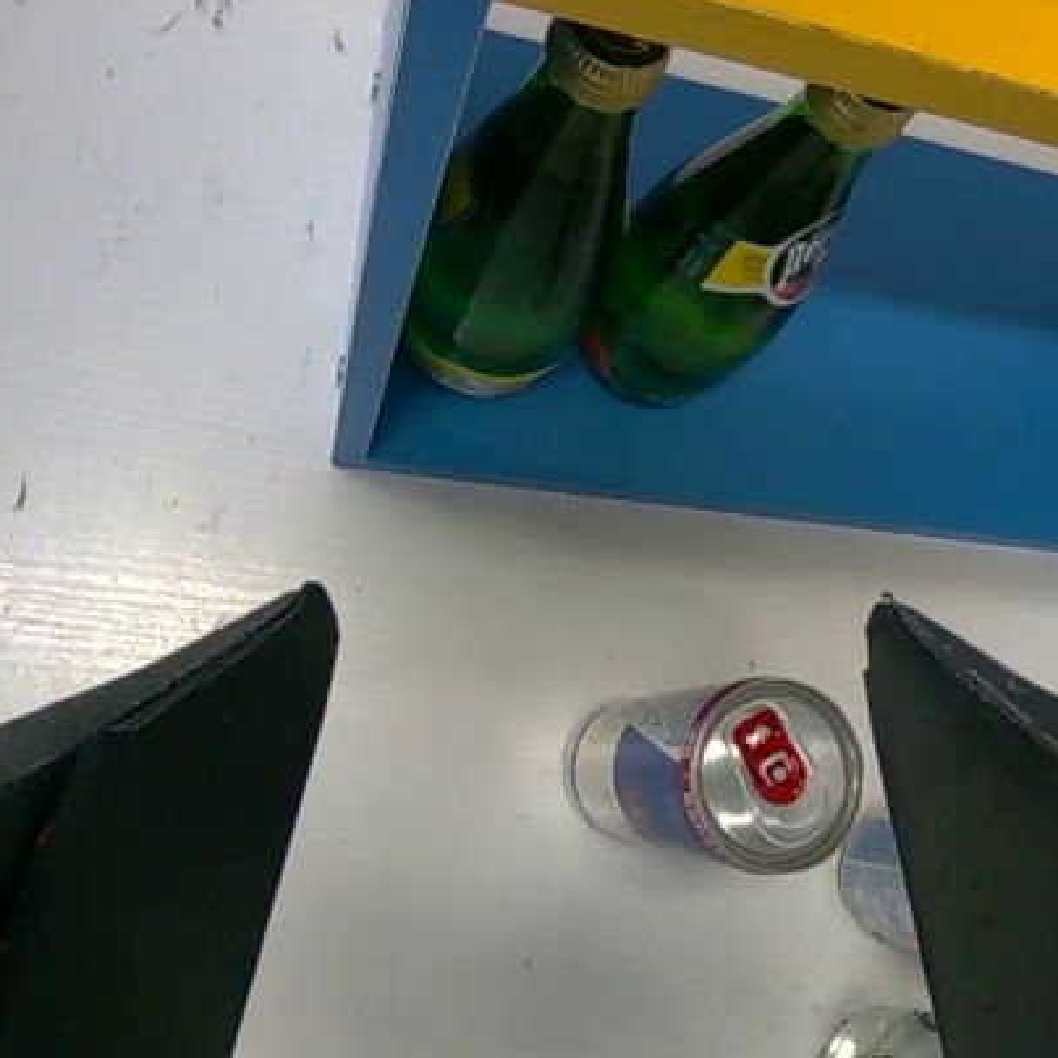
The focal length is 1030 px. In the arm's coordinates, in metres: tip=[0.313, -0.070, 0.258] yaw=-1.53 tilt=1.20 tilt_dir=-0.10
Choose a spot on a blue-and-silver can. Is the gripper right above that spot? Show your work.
Blue-and-silver can: at (737, 773)
Where the gripper would land: (395, 733)
Gap right in the picture ~ 0.074 m
Gap up in the picture ~ -0.016 m
Picture right, in the arm's axes = (cos(yaw), sin(yaw)) = (cos(-1.53), sin(-1.53)) = (0.041, -0.999)
Picture up, in the arm's axes = (-sin(yaw), cos(yaw)) = (0.999, 0.041)
Move = gap right * picture right + gap up * picture up = 0.074 * (0.041, -0.999) + (-0.016) * (0.999, 0.041) = (-0.013, -0.075) m
Goal = tip + move = (0.313, -0.070) + (-0.013, -0.075) = (0.300, -0.145) m
Distance to move = sqrt((-0.013)**2 + (-0.075)**2) = 0.076 m
Lined up (within 0.02 m)? 0.076 >= 0.02, so no
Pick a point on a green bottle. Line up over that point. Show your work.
Green bottle: at (726, 242)
Where the gripper would land: (395, 733)
Gap right in the picture ~ 0.070 m
Gap up in the picture ~ 0.138 m
Picture right, in the arm's axes = (cos(yaw), sin(yaw)) = (cos(-1.53), sin(-1.53)) = (0.041, -0.999)
Picture up, in the arm's axes = (-sin(yaw), cos(yaw)) = (0.999, 0.041)
Move = gap right * picture right + gap up * picture up = 0.070 * (0.041, -0.999) + 0.138 * (0.999, 0.041) = (0.141, -0.064) m
Goal = tip + move = (0.313, -0.070) + (0.141, -0.064) = (0.454, -0.134) m
Distance to move = sqrt(0.141**2 + (-0.064)**2) = 0.155 m
Lined up before the move (within 0.02 m)? 0.155 >= 0.02, so no
